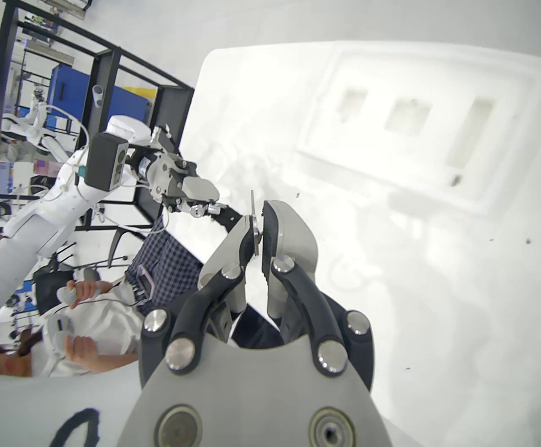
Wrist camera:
Prompt: Would you say the point at (303,110) lies more than 300 mm from where the camera is? Write 1 for yes and 0 for no.
Response: 1

Prompt: Now find how far the point at (105,338) is from the point at (227,53). Use mm.
Response: 1031

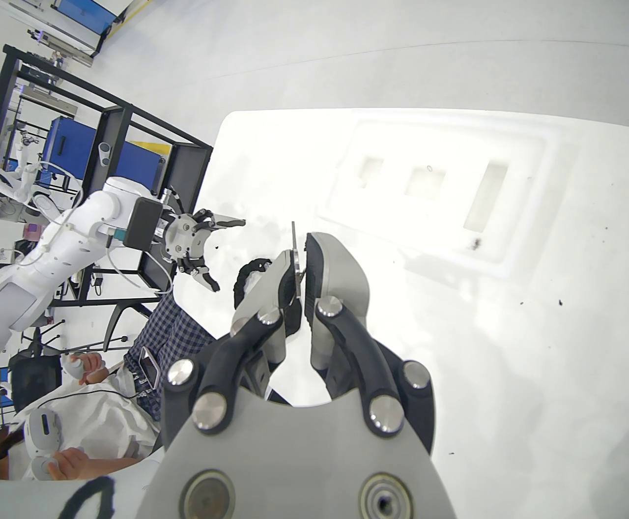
Prompt: Would you say the point at (301,374) lies more than 300 mm from where the camera is? Write 1 for yes and 0 for no.
Response: 1

Prompt: Now find how far the point at (511,168) is from the point at (144,360). Use mm.
Response: 1112

